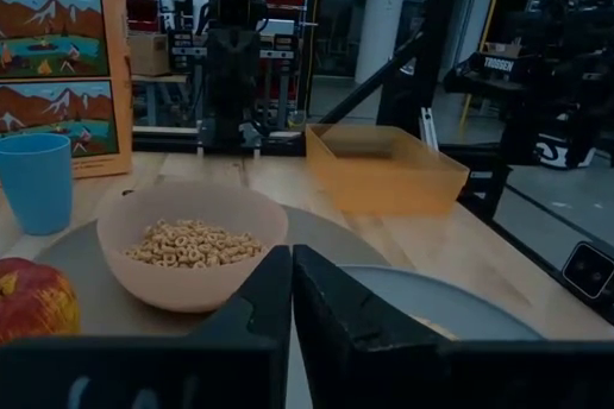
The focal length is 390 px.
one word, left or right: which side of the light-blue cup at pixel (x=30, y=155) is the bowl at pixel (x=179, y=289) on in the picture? right
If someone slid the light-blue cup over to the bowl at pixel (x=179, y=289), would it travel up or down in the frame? down
